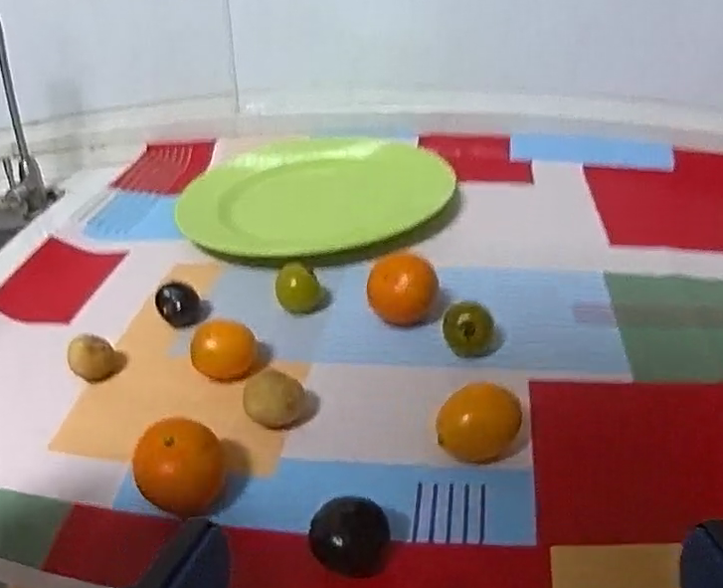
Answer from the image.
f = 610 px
How far away does pixel (x=711, y=77) sit from the point where this was shot?
Somewhere near 49.0 cm.
Which is the closer of the two, pixel (x=570, y=329) or pixel (x=236, y=15)?
The closer one is pixel (x=570, y=329).
Distance to pixel (x=624, y=49) exceeds distance to pixel (x=521, y=511) by how much?
27.1 cm, approximately.
Estimate the distance between the camera and pixel (x=94, y=503).
24.7 cm or so.
Can you tell how far pixel (x=134, y=216) is from the camera?
I'd estimate 50.4 cm.
